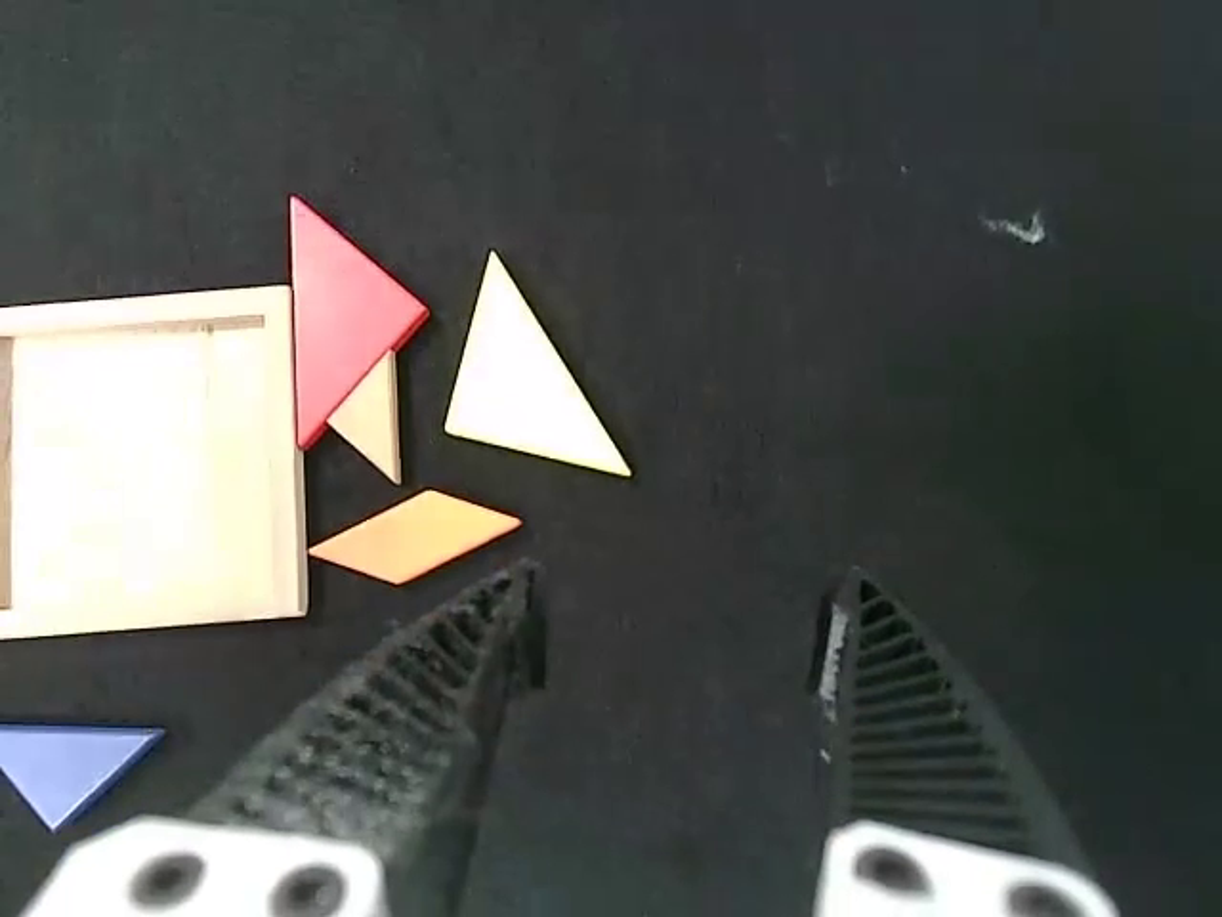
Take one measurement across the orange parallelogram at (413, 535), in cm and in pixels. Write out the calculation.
Real size ≈ 2.6 cm
Edge pixels: (399, 505), (431, 570)
Size in the image = √((431 - 399)² + (570 - 505)²) = 72 px
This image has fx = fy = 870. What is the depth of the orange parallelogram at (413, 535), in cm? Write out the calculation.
Depth = focal length · real size / size in the image = 870 · 2.6 / 72 = 31.4 cm
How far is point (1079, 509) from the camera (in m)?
0.29
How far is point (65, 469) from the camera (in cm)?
31.2
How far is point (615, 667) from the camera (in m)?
0.30
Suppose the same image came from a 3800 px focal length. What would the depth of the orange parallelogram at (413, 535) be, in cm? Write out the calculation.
Depth = focal length · real size / size in the image = 3800 · 2.6 / 72 = 137.2 cm
